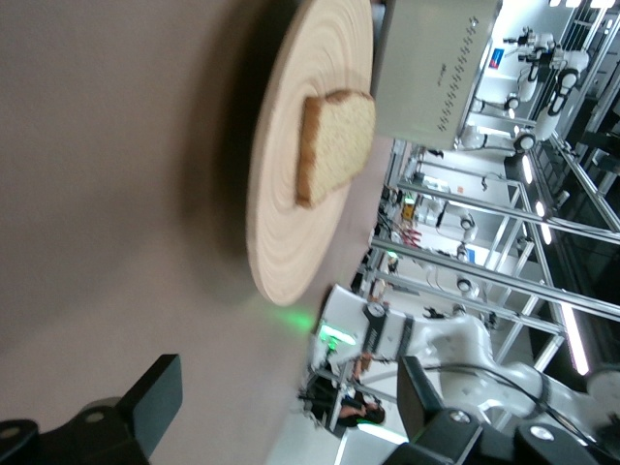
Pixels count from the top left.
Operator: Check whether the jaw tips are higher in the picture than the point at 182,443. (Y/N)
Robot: Y.
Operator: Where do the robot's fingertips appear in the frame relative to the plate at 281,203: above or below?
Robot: Below.
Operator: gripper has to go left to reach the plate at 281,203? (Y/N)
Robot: Y.
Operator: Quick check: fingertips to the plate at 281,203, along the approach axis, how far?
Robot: 20.9 cm.
